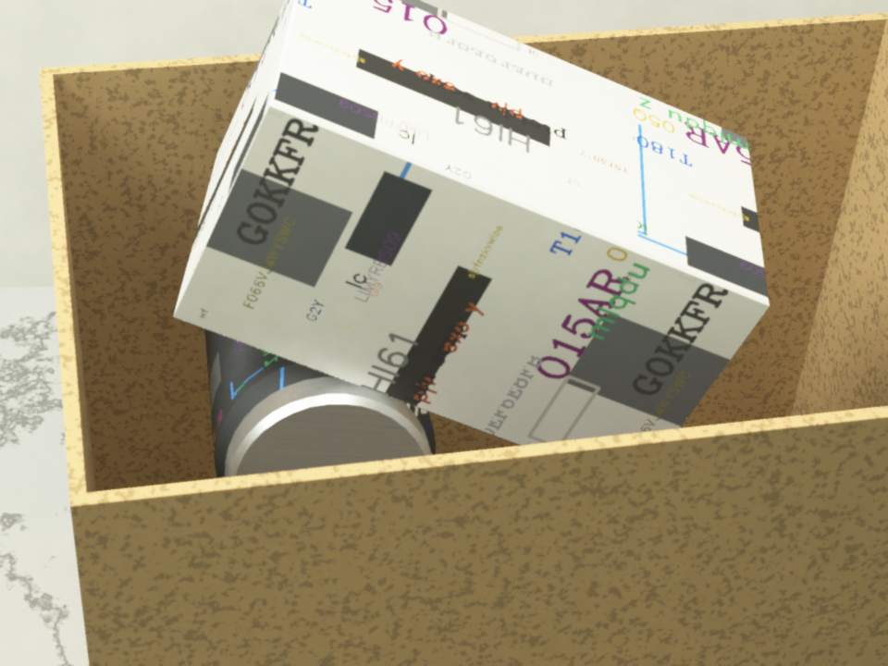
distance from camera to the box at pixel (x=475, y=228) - 500 mm
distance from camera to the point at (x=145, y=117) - 614 mm
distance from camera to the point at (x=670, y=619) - 530 mm
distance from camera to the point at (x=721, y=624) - 536 mm
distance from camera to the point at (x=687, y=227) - 522 mm
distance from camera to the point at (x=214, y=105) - 616 mm
